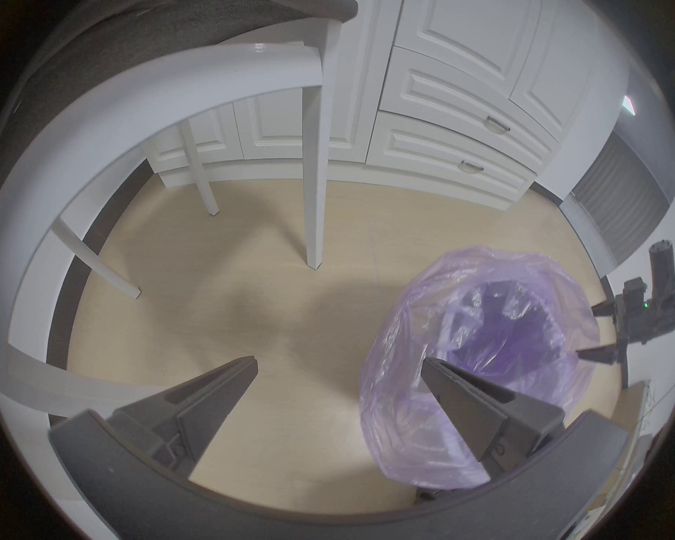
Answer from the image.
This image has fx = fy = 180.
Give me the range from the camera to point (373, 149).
503 millimeters.

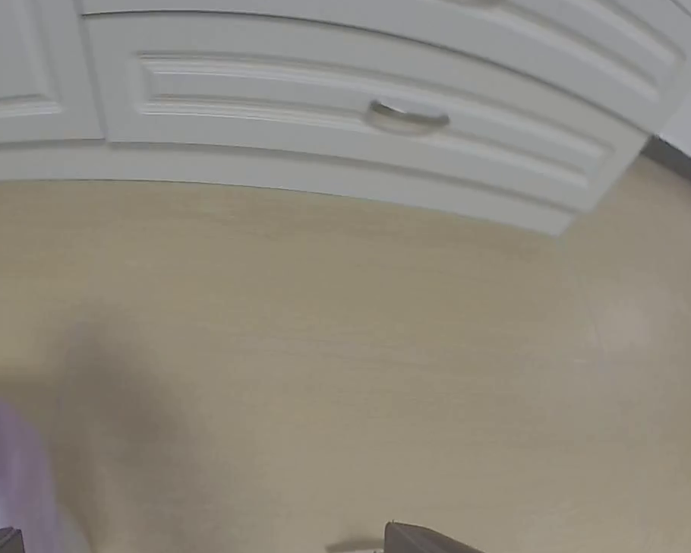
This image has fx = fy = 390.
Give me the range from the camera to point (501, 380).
536 millimeters.

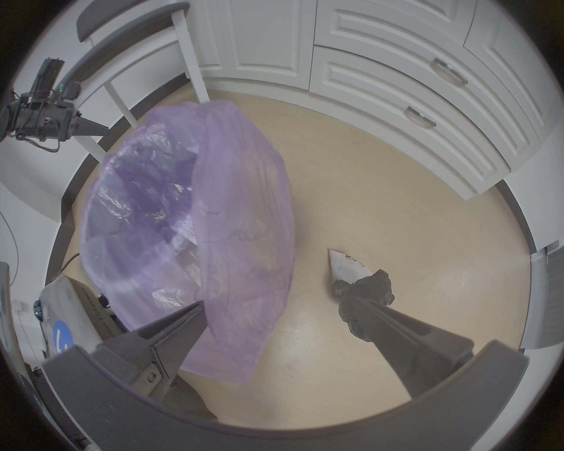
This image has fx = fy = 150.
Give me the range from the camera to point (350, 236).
352 millimeters.

